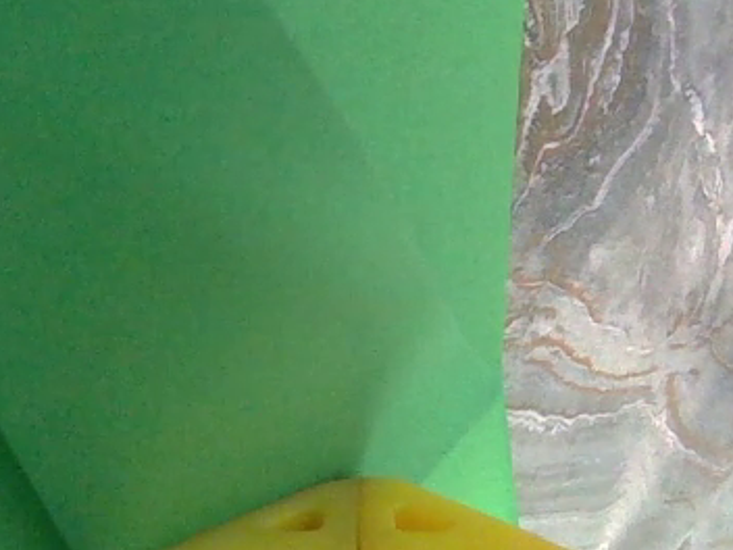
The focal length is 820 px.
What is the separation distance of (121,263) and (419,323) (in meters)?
0.037

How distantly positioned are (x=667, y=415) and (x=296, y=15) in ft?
0.377

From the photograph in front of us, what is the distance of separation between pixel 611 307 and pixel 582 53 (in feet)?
0.138

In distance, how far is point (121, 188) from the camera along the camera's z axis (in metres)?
0.063

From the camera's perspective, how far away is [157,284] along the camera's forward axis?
0.067m

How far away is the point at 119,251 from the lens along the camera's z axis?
0.211 ft

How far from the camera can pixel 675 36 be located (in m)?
0.119

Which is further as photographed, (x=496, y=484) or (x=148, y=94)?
(x=496, y=484)

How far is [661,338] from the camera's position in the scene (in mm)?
143

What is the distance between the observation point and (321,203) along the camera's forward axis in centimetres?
7.7

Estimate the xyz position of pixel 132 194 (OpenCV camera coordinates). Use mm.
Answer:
(-18, -6, 63)

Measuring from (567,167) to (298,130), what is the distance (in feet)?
0.159

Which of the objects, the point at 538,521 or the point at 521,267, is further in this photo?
the point at 538,521

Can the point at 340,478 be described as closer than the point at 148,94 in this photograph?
No

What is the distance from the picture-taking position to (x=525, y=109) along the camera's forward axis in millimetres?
99

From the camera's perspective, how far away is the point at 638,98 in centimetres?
11.6

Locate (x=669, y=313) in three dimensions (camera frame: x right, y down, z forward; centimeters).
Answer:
(5.2, 0.6, 14.3)

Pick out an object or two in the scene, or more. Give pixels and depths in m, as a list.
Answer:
- green paper [142, 176]: 0.063 m
